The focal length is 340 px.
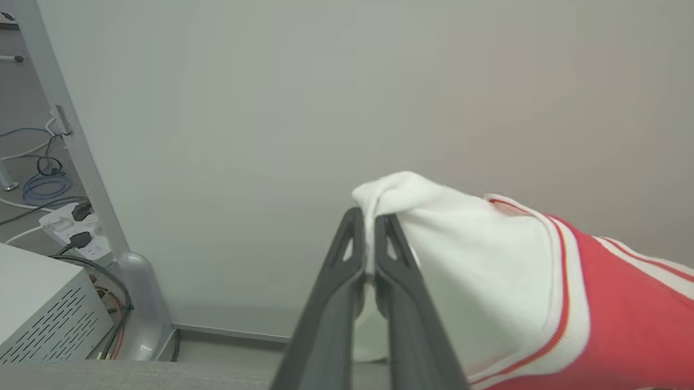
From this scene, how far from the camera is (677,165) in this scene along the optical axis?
29.7 cm

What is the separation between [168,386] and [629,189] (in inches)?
17.32

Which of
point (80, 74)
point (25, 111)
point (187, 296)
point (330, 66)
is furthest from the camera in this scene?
point (25, 111)

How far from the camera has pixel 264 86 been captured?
0.960 ft

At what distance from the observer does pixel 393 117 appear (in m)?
0.297

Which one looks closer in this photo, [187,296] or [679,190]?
[679,190]

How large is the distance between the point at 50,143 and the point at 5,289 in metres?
0.804

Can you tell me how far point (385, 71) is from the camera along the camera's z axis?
0.275m

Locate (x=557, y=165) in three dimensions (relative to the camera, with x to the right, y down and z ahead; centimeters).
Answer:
(19.9, -2.8, 30.9)

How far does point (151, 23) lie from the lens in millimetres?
272

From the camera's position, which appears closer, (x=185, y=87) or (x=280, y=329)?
(x=185, y=87)

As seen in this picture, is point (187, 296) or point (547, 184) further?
point (187, 296)

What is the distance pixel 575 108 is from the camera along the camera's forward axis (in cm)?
27.6

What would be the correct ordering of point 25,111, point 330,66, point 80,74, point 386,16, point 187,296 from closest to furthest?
point 386,16
point 330,66
point 80,74
point 187,296
point 25,111

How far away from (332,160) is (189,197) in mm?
171

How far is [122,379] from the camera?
24.7 centimetres

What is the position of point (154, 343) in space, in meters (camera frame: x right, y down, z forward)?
(-0.299, 0.232, 0.522)

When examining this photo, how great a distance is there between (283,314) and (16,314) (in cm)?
36.2

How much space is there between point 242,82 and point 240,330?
0.377 meters

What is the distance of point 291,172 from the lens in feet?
1.121

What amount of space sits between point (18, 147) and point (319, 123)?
1.239 metres

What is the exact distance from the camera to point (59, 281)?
502 millimetres

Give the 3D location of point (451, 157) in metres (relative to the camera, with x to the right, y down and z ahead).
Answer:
(0.098, -0.036, 0.314)
